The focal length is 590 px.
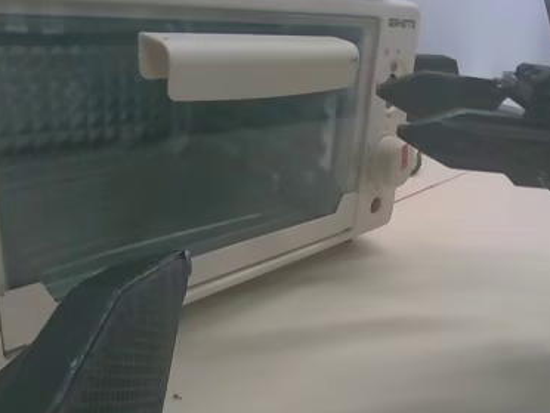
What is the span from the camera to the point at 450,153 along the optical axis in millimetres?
292

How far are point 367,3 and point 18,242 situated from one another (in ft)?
0.72

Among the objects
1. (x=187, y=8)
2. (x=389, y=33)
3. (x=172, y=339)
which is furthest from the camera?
(x=389, y=33)

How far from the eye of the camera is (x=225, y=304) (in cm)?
36.8

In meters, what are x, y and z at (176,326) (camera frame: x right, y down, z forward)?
(-0.016, 0.020, 0.096)

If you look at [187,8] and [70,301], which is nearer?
[70,301]

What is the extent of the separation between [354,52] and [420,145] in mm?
58

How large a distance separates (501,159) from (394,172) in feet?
0.41

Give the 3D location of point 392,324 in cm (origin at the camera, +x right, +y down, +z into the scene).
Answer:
(7.4, 7.5, 35.8)

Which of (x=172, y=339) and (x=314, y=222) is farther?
(x=314, y=222)

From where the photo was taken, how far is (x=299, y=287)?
0.39 metres

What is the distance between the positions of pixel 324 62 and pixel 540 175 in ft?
0.40

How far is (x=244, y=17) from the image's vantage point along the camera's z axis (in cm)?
28.6

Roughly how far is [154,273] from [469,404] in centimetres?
25.0

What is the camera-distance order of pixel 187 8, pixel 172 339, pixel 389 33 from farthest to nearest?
pixel 389 33
pixel 187 8
pixel 172 339

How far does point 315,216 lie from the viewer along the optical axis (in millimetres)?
387

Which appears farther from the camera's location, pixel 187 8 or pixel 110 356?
pixel 187 8

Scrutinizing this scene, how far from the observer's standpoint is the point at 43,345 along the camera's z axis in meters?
0.07

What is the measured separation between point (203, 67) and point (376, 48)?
0.482ft

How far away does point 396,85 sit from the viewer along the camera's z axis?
1.157ft

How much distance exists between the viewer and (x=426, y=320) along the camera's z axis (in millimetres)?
364

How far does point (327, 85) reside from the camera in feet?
0.96

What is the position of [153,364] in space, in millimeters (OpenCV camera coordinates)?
(-17, 22, 84)
